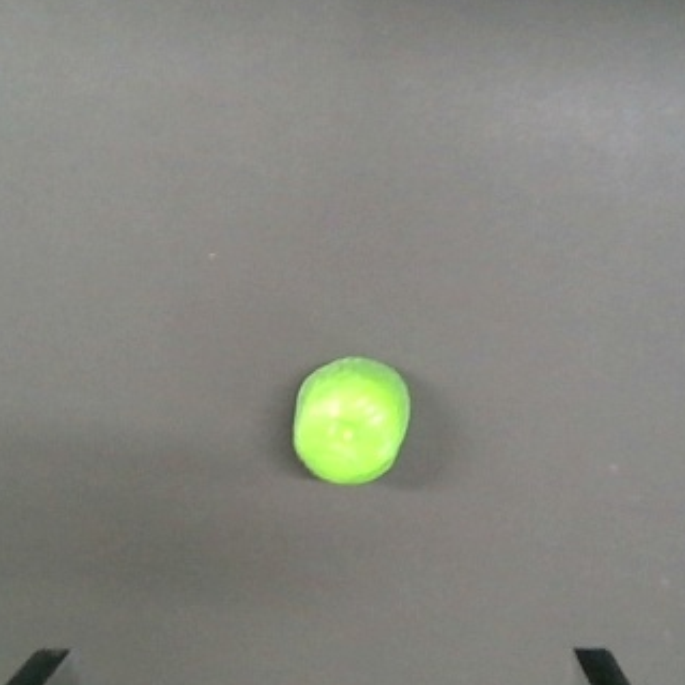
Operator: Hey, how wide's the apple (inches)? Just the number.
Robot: 2.7
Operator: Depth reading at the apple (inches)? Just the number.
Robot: 18.9
